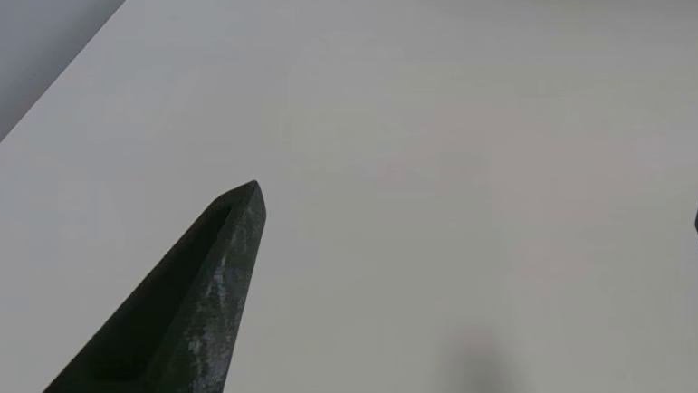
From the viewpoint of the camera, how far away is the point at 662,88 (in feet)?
0.985

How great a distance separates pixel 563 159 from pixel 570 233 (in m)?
0.048

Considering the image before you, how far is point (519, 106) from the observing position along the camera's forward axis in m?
0.302

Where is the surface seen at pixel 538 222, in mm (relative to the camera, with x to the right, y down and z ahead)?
(81, 11, 239)

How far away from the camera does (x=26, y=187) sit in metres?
0.297

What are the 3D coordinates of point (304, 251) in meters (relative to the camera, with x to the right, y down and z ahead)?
(-0.017, 0.023, 0.244)

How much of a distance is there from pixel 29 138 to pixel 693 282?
32.5 cm

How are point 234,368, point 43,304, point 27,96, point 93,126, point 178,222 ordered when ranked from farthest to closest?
point 27,96
point 93,126
point 178,222
point 43,304
point 234,368

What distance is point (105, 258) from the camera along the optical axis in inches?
10.06

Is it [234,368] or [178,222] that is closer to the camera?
[234,368]

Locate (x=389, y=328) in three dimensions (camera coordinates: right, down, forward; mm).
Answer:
(15, 48, 210)

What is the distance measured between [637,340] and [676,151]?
114 mm

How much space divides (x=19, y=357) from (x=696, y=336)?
0.242 m

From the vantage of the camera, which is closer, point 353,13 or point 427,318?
point 427,318

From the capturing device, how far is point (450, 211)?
0.251 metres

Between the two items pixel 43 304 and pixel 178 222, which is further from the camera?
pixel 178 222

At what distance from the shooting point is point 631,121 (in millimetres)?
282

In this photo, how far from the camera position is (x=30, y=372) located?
218 mm

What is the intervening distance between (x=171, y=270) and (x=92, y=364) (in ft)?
0.066

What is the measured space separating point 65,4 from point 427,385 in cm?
35.1

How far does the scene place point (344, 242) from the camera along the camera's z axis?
0.804 feet

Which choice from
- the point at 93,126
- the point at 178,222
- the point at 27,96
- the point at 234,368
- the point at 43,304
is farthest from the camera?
the point at 27,96

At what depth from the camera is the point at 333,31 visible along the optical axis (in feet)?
1.256
